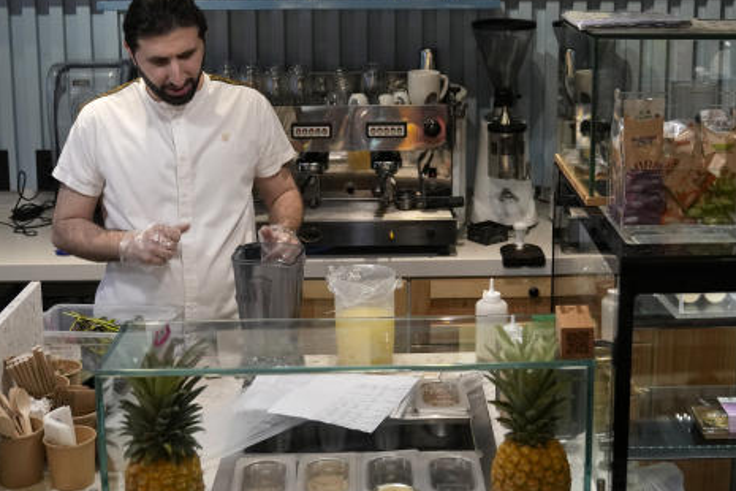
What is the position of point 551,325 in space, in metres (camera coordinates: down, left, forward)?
(0.13, -0.30, 1.93)

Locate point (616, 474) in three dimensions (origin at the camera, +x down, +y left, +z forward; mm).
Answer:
(379, -415, 2006)

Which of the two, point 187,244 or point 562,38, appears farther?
point 187,244

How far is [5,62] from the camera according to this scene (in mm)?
4513

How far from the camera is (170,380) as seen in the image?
6.06 ft

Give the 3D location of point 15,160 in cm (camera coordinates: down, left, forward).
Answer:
(-33, 136, 461)

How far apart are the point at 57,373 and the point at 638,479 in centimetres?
114

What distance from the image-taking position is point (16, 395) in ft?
7.20

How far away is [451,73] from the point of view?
177 inches

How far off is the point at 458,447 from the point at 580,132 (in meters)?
0.68

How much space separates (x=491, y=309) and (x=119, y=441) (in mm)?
656

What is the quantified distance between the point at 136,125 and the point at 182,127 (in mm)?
120

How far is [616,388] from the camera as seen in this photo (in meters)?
1.98

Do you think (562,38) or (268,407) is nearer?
(268,407)

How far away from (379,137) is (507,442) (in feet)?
7.25

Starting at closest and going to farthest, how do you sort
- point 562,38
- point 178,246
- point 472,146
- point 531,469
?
point 531,469 < point 562,38 < point 178,246 < point 472,146

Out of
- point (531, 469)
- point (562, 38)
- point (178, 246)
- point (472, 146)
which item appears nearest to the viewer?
point (531, 469)

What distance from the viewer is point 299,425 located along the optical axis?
206 centimetres

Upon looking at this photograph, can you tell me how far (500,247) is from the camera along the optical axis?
3.99 meters

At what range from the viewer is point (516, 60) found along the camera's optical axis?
4.32 metres

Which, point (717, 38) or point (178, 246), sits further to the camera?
point (178, 246)

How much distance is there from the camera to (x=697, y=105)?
6.86 feet

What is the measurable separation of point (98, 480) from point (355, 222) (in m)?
1.93
